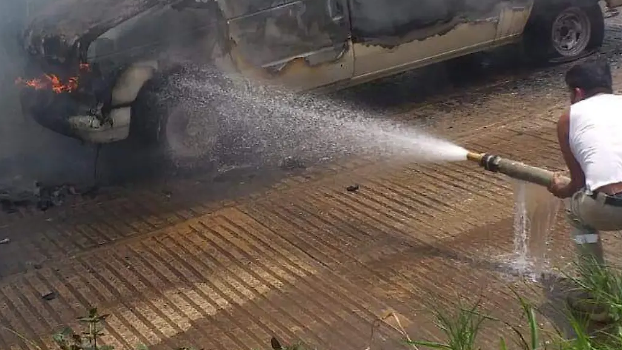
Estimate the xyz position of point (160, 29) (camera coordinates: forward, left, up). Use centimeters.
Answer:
(570, 95, 91)

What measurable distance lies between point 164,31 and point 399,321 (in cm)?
261

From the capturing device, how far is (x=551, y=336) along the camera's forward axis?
11.9 feet

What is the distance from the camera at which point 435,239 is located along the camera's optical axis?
483 cm

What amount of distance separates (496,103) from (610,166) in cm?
339

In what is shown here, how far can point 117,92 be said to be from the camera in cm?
572

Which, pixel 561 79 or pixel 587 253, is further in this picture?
pixel 561 79

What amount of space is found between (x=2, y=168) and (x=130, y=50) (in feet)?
5.29

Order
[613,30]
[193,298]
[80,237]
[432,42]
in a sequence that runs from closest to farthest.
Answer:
1. [193,298]
2. [80,237]
3. [432,42]
4. [613,30]

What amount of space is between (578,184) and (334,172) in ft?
7.75

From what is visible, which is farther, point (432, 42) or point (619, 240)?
point (432, 42)

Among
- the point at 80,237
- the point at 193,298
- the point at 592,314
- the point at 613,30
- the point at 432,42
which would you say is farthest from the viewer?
the point at 613,30

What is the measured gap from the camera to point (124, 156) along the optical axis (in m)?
6.39

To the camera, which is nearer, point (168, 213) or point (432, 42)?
point (168, 213)

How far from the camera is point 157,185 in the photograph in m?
6.01

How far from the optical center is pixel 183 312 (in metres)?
4.38

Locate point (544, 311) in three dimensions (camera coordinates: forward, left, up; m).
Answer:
(3.89, -0.97, -0.57)

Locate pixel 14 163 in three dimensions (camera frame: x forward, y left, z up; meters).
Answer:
(6.62, 2.18, 0.08)

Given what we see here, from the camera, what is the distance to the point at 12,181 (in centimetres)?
628

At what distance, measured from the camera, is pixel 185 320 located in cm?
431

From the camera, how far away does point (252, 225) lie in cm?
525

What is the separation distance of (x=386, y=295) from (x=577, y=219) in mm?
992

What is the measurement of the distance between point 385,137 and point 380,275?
215 cm
